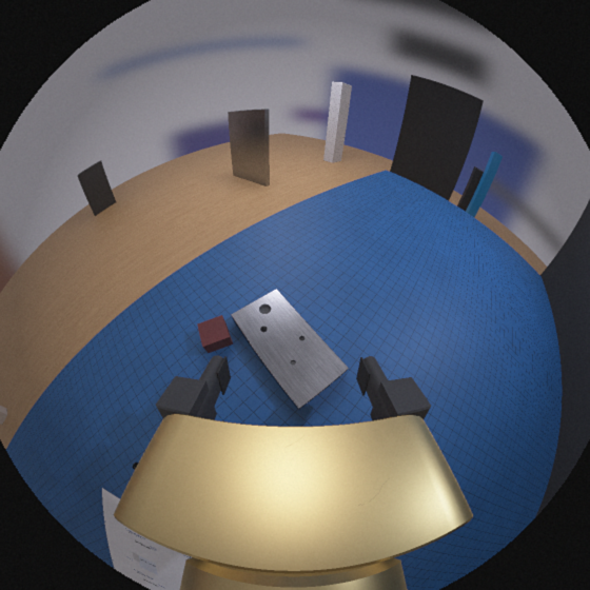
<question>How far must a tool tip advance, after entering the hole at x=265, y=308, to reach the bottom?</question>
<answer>0.007 m</answer>
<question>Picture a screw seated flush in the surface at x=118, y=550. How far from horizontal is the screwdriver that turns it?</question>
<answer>90°</answer>
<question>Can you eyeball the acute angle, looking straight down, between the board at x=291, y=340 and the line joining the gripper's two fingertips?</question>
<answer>52°</answer>
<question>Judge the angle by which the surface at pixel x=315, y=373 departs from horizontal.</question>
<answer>0°</answer>
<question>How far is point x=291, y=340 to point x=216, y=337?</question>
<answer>0.075 m</answer>
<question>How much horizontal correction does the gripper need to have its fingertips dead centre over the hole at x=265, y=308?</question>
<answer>0.082 m</answer>
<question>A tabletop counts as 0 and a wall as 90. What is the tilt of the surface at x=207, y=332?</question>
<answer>0°</answer>
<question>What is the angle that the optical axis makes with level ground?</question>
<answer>52°</answer>
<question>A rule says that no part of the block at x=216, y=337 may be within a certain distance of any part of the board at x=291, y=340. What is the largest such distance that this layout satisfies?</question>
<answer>0.009 m</answer>
